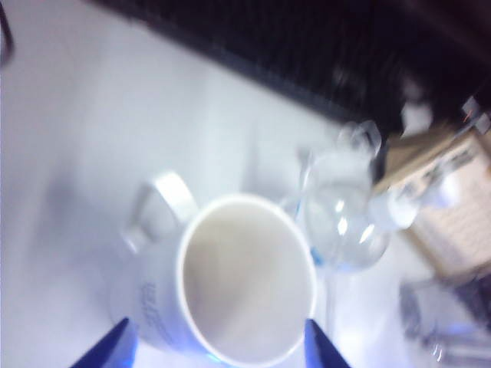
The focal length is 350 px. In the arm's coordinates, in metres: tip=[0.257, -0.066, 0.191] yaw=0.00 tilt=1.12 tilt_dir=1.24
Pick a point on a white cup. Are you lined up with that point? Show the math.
White cup: at (251, 303)
Spot straight below the gripper: (81, 352)
Error right in the image ≈ 0.070 m
Error up in the image ≈ 0.026 m
Image right, in the arm's axes = (cos(yaw), sin(yaw)) = (cos(0.00), sin(0.00)) = (1.000, 0.000)
Image up, in the arm's axes = (-sin(yaw), cos(yaw)) = (0.000, 1.000)
Move = error right × image right + error up × image up = 0.070 × (1.000, 0.000) + 0.026 × (0.000, 1.000) = (0.070, 0.026) m
Target = tip + move = (0.257, -0.066) + (0.070, 0.026) = (0.327, -0.040) m
Distance to move = √(0.070² + 0.026²) = 0.075 m
Lined up (within 0.02 m)? 0.075 ≥ 0.02, so no
